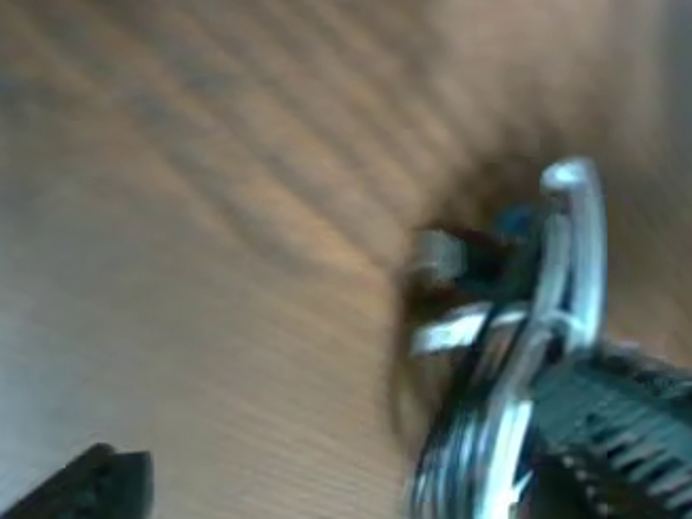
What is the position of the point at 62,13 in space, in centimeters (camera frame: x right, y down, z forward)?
(-6.3, -5.5, 15.0)

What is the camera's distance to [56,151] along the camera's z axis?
0.519ft

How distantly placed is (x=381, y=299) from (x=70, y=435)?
0.326 ft

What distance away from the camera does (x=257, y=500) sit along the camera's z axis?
220 millimetres

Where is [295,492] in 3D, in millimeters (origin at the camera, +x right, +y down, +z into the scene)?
(-17, 76, 228)

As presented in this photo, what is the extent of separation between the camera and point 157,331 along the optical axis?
0.185m

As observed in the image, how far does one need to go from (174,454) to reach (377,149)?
0.350 feet

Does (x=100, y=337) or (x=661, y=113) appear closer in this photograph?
(x=100, y=337)

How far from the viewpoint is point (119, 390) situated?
0.185 metres

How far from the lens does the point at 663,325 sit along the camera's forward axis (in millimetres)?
312

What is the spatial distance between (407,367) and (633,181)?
0.395ft

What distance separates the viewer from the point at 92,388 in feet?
0.592

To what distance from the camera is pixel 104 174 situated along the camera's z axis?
166mm

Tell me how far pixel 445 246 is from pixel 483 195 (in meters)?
0.023

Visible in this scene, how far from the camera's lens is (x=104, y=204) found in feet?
0.550

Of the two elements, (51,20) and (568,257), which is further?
(568,257)

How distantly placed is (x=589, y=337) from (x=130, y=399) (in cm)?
12.6

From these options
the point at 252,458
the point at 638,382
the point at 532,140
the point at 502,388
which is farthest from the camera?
the point at 532,140

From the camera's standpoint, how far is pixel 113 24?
0.513ft

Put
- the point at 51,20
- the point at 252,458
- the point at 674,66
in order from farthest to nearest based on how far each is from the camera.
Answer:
the point at 674,66 → the point at 252,458 → the point at 51,20

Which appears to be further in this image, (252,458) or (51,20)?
(252,458)

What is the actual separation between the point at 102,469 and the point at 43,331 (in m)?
0.095

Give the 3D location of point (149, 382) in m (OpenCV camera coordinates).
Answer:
(-0.054, 0.033, 0.188)
